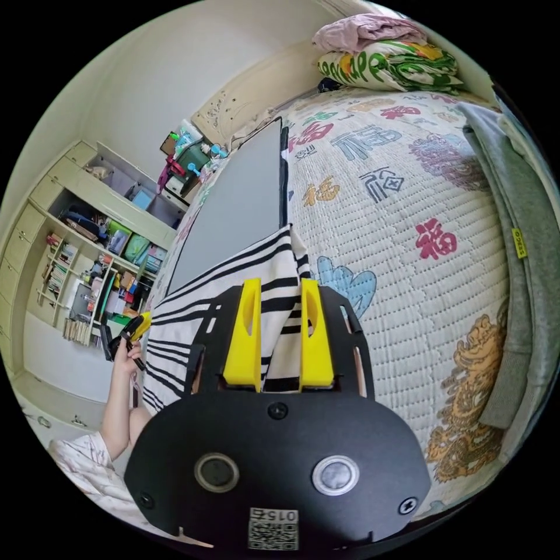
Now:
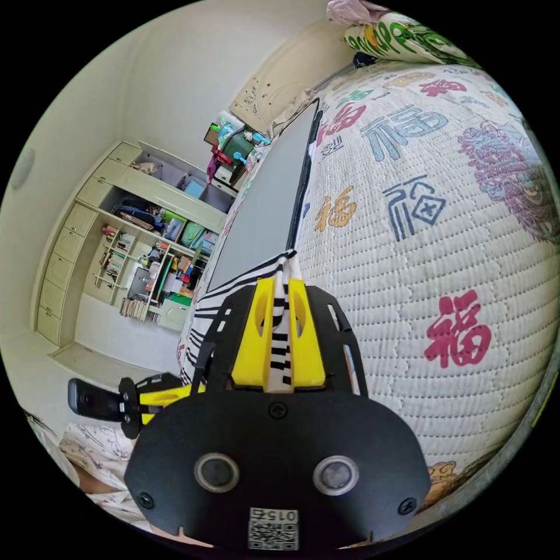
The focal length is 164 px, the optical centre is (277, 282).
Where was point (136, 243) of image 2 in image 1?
[79, 256]
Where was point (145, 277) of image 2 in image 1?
[87, 295]
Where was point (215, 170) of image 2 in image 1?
[167, 180]
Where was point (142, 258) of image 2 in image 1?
[84, 273]
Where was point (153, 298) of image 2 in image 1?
[96, 320]
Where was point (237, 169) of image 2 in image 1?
[189, 180]
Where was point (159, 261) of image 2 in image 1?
[101, 276]
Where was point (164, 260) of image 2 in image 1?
[107, 276]
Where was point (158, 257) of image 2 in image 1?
[100, 272]
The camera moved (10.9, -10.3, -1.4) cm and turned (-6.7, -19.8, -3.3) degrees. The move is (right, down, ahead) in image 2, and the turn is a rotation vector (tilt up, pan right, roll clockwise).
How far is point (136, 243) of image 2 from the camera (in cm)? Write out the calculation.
Match in image 1: (79, 256)
Lens distortion: too large to triangulate
Depth by eye ≈ 296.3 cm
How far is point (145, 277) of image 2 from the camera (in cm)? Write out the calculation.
Match in image 1: (87, 295)
Lens distortion: too large to triangulate
Depth by eye ≈ 273.5 cm
